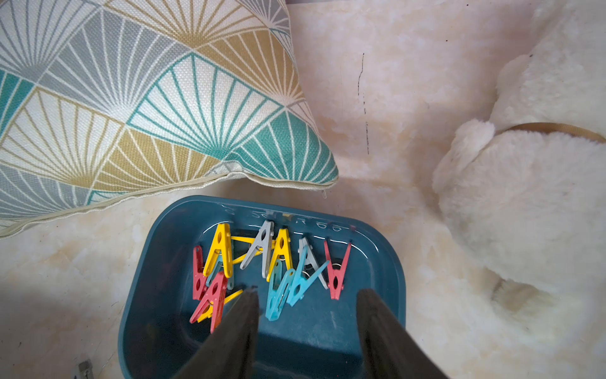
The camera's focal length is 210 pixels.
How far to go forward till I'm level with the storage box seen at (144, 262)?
92 millimetres.
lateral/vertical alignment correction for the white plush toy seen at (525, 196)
Translate 149 millimetres right and 17 millimetres up.
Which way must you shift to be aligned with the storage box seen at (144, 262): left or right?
Should be left.
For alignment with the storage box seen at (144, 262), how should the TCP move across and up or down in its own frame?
The sideways and vertical offset from the gripper's axis to the storage box seen at (144, 262) is 160 millimetres left and 68 millimetres down.
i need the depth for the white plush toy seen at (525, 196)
The white plush toy seen at (525, 196) sits about 144 millimetres away.
